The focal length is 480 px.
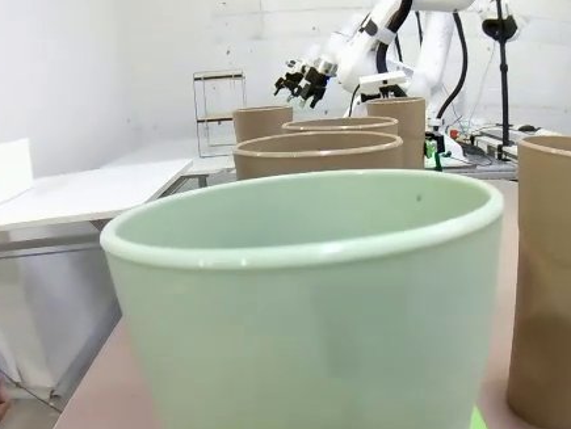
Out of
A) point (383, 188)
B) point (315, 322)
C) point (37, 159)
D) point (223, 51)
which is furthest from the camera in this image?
point (223, 51)

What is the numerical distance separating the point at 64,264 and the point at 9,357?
1.600 ft

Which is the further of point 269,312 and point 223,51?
point 223,51

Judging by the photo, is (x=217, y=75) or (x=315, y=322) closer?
(x=315, y=322)

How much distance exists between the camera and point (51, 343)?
1779mm

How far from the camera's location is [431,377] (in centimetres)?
6.8

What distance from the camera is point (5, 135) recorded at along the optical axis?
1655 mm

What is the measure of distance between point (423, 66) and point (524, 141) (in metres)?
1.62

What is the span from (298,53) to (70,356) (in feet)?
8.20

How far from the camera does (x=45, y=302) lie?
5.802ft

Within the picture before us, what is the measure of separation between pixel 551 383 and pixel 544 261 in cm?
7.1

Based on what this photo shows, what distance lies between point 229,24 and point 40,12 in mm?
1556

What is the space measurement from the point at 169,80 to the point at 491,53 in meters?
2.34

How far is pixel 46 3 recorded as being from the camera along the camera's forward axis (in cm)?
195.3

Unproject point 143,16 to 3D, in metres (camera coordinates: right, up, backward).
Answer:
(-1.003, 1.440, -3.130)

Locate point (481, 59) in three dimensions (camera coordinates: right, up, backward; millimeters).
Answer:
(1409, 1148, -3153)

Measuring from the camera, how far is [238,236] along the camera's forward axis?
0.13 meters

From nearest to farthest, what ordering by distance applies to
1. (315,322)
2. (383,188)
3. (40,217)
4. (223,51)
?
(315,322) → (383,188) → (40,217) → (223,51)

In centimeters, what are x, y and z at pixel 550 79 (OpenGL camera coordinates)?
(214.3, 114.5, -337.2)

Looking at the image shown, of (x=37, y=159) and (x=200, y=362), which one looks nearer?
(x=200, y=362)

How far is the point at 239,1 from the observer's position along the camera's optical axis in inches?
124.83

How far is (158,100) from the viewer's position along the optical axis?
10.873 feet

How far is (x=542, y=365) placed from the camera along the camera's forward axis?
0.22 m
